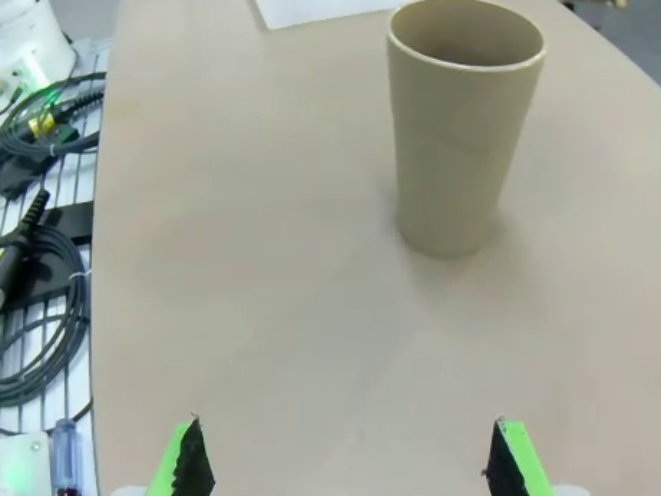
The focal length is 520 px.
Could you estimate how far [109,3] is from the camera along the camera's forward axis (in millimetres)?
2696

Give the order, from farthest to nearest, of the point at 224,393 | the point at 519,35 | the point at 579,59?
the point at 579,59 > the point at 224,393 > the point at 519,35

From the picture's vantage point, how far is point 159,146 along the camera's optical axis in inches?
17.91

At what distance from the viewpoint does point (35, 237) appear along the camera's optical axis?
561 mm

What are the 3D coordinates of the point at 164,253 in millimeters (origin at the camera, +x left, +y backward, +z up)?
(124, -375, -3)

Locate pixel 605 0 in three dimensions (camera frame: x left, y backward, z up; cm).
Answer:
(-154.4, -244.0, 143.9)

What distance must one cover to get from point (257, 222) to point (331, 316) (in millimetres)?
100

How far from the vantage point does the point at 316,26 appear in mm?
578

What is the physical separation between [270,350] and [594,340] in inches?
8.32

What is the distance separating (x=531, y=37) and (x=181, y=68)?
40.3 cm

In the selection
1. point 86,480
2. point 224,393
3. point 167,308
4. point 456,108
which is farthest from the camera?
point 86,480

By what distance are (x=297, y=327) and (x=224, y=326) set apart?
0.049m

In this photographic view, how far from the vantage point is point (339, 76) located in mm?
503

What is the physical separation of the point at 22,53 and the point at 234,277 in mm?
677

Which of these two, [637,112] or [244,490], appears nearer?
[244,490]

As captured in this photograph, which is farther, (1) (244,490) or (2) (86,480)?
(2) (86,480)

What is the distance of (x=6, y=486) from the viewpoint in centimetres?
38.5

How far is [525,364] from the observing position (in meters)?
0.300

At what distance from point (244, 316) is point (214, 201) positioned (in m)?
0.112

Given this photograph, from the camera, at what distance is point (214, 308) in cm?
34.1

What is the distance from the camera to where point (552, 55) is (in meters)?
0.522

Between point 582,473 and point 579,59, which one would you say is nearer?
point 582,473

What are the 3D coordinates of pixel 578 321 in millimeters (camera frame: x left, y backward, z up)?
(-165, -316, -48)
